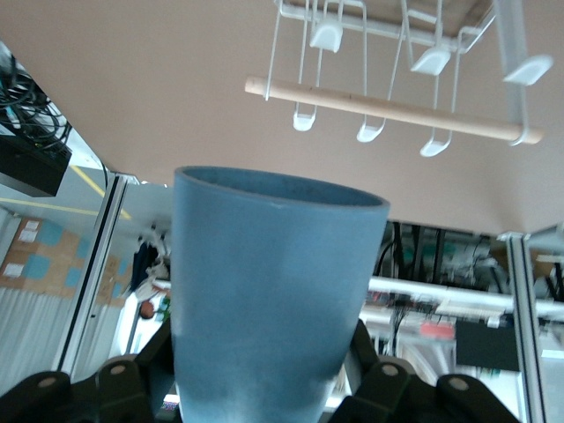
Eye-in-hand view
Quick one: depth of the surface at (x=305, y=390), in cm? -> ~11.3 cm
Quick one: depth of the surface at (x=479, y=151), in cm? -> ~61.5 cm
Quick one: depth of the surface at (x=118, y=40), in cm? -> ~47.2 cm
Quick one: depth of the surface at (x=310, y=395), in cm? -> ~11.5 cm
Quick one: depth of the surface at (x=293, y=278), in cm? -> ~9.7 cm
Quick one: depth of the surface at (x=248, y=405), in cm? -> ~10.9 cm
